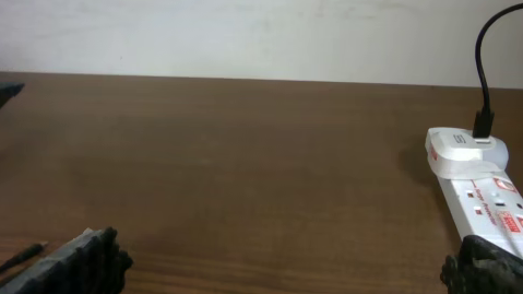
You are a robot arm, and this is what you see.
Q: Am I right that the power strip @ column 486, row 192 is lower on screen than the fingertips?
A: No.
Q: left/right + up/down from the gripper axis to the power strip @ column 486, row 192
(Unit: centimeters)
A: Move the gripper 18.3 cm right and 12.9 cm down.
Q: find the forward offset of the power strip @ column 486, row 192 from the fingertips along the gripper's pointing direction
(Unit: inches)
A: 8.0 in in the pointing direction.
